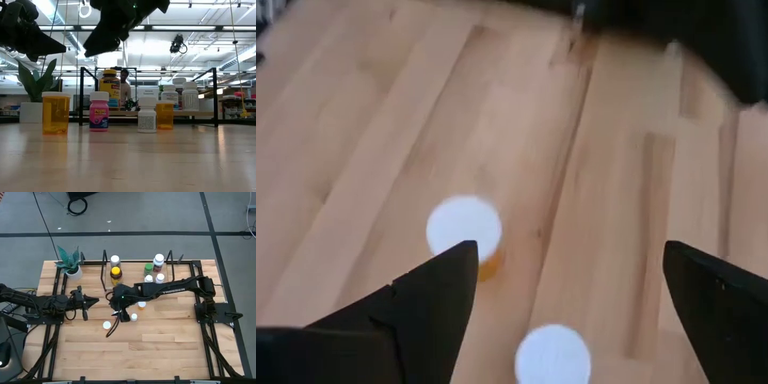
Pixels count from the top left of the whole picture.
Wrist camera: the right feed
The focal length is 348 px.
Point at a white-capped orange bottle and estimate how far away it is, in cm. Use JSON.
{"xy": [463, 229], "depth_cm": 21.0}
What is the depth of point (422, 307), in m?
0.068
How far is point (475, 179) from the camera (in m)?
0.299
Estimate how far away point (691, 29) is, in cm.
12.5
